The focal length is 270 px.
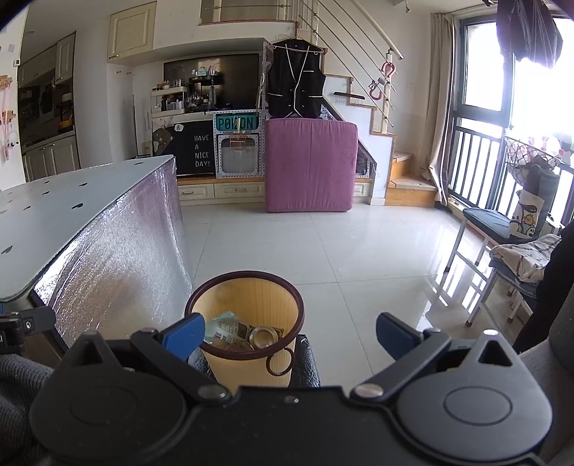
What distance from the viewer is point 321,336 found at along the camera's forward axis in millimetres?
1115

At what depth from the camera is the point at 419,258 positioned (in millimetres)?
1671

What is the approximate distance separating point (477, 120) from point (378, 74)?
107.5 cm

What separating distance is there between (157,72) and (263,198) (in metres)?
1.74

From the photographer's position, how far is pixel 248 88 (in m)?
2.19

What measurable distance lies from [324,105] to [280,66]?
1.595 ft

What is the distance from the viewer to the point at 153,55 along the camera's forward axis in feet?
5.53

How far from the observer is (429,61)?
2.09m

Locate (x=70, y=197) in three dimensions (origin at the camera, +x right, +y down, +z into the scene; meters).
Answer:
(-0.490, -0.113, 0.427)

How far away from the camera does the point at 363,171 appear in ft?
7.54

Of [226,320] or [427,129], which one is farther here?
[427,129]

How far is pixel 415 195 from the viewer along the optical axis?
2422mm

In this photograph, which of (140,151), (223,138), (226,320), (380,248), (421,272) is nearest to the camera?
(226,320)

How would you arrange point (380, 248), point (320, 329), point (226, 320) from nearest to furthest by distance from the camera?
point (226, 320) → point (320, 329) → point (380, 248)

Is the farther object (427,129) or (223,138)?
(427,129)

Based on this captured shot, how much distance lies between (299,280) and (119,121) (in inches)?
88.09

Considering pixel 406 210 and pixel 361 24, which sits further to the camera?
pixel 406 210

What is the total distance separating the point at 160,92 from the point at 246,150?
0.99m

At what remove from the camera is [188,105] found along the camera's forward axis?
1964mm

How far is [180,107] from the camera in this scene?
6.376 ft

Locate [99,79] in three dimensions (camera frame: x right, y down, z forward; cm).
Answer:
(-173.0, -151.5, 153.2)

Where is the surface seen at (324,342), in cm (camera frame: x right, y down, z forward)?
(13.0, 39.6, 108.2)

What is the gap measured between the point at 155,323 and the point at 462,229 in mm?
1624
